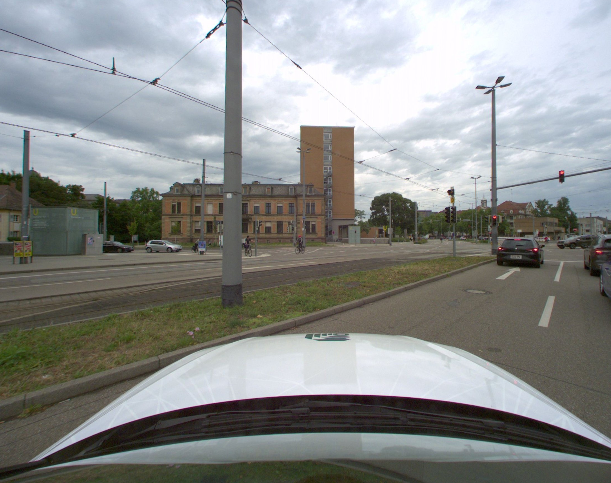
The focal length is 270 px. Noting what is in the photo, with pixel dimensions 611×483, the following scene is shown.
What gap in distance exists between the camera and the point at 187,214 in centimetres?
6079

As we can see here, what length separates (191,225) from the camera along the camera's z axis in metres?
61.5

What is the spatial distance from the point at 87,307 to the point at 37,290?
3848mm

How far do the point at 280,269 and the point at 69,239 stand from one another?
74.0 feet

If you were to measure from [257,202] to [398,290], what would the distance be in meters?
56.8

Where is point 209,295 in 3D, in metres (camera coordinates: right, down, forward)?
(-2.25, 1.26, 6.64)

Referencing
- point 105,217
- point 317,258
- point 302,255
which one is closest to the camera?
point 317,258

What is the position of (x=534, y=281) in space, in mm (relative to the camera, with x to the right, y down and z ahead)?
(7400, 1289, 8259)

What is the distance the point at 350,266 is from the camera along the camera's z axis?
44.0 ft

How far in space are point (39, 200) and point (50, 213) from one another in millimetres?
69995

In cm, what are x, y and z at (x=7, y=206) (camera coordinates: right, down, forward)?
(-5775, -693, 5645)

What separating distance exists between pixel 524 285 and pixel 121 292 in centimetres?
1144

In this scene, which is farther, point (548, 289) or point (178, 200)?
point (178, 200)

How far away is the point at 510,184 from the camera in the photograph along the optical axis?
23.0m

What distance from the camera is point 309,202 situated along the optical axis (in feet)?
199

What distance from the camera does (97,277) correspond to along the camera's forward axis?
11277mm

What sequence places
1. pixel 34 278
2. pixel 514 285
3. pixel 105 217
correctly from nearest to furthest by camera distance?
1. pixel 514 285
2. pixel 34 278
3. pixel 105 217

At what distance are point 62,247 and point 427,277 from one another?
94.1ft

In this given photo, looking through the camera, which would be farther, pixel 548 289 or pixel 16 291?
pixel 16 291

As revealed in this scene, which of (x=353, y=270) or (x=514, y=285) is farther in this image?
(x=353, y=270)

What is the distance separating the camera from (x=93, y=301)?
6813mm

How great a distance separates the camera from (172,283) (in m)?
9.02

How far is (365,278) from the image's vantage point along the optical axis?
8.71m
